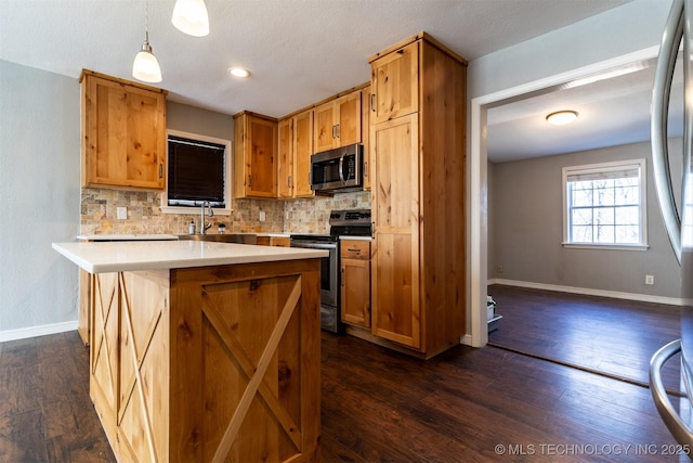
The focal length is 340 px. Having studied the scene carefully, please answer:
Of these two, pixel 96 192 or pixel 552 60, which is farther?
pixel 96 192

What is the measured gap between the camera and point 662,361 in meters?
0.64

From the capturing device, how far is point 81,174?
10.7ft

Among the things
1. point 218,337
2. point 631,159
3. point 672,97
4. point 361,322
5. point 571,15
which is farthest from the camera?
point 631,159

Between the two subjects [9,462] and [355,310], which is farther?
[355,310]

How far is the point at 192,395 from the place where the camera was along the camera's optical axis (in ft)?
3.50

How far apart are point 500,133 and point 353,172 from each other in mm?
2602

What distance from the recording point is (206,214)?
4168mm

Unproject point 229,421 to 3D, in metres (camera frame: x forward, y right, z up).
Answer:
(1.16, -0.41, -0.65)

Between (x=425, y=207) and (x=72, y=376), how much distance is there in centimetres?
271

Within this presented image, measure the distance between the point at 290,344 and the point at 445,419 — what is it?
101 centimetres

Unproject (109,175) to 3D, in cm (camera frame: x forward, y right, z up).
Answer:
(325, -229, 55)

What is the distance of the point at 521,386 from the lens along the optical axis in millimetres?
2133

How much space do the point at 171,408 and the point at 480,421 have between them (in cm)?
150

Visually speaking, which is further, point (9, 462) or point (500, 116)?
point (500, 116)

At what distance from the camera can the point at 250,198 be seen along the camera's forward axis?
4.54m

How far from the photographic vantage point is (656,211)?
15.8 ft

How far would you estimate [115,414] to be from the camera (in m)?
1.49

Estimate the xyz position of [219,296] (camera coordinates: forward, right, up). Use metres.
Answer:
(1.14, -0.43, -0.22)

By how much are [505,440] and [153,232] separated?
3763 millimetres

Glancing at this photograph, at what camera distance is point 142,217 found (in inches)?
145

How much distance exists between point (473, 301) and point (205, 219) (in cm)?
323

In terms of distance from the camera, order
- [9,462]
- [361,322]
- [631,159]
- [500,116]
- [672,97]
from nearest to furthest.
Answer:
[9,462]
[672,97]
[361,322]
[500,116]
[631,159]
